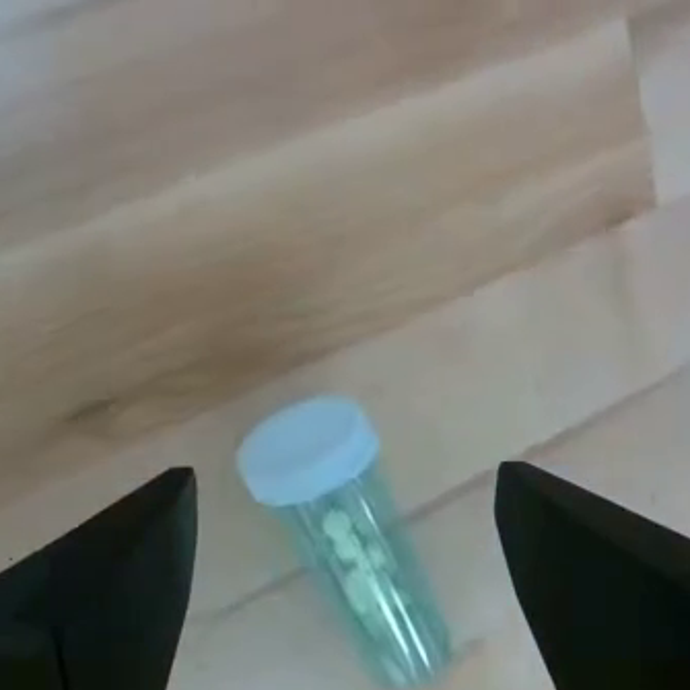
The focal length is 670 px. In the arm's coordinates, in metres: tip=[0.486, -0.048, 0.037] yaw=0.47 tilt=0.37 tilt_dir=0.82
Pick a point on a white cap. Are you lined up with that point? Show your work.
White cap: at (309, 450)
Going straight down, the gripper lands at: (267, 429)
Error right in the picture ≈ 0.008 m
Error up in the picture ≈ -0.005 m
Picture right, in the arm's axes = (cos(yaw), sin(yaw)) = (cos(0.47), sin(0.47)) = (0.892, 0.453)
Picture up, in the arm's axes = (-sin(yaw), cos(yaw)) = (-0.453, 0.892)
Move = error right · picture right + error up · picture up = 0.008 · (0.892, 0.453) + (-0.005) · (-0.453, 0.892) = (0.009, -0.001) m
Goal = tip + move = (0.486, -0.048) + (0.009, -0.001) = (0.495, -0.049) m
Length of the move = √(0.009² + (-0.001)²) = 0.009 m
Lined up (within 0.02 m)? 0.009 < 0.02, so yes
